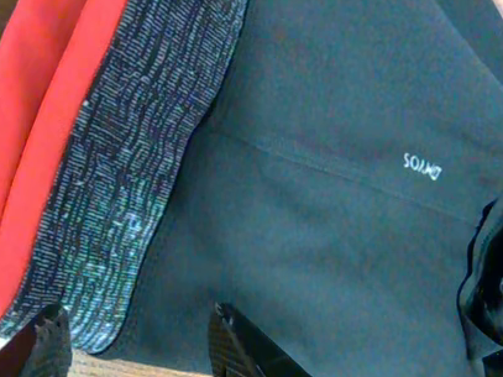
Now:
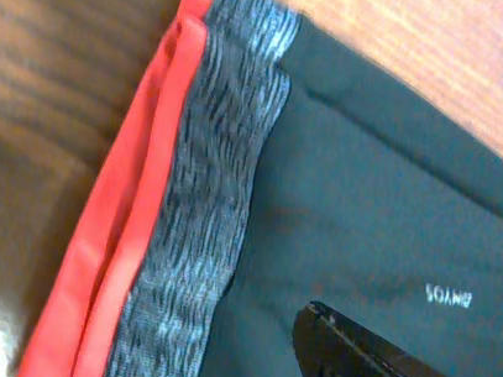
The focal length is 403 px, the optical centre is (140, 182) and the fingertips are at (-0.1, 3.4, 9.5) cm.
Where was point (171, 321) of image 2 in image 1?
[137, 143]
